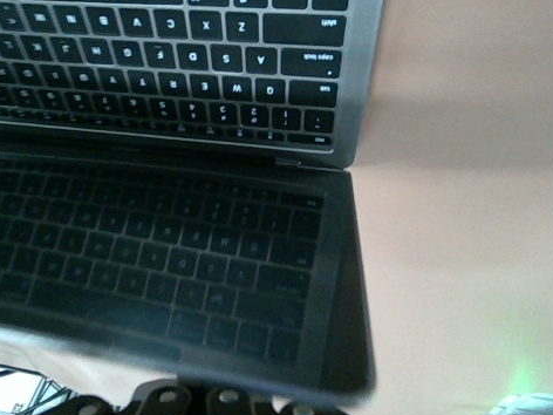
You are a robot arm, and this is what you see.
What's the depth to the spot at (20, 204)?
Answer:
26.8 cm
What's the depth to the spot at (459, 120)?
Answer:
26.0 cm
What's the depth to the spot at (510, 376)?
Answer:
47.4 cm
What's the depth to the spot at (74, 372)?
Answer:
63.1 cm
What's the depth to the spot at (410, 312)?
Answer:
41.3 cm
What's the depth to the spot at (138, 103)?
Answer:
27.1 cm
